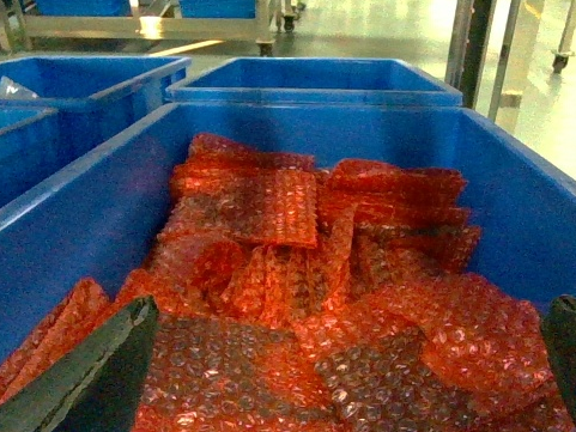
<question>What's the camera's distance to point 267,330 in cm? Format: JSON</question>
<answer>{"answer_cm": 29.7}</answer>
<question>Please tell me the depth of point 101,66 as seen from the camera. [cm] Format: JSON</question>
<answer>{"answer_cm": 99.1}</answer>
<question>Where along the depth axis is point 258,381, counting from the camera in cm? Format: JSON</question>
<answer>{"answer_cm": 25.4}</answer>
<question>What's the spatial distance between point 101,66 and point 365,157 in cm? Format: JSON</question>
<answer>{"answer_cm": 68.0}</answer>
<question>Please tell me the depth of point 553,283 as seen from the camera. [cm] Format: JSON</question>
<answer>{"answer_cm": 31.5}</answer>
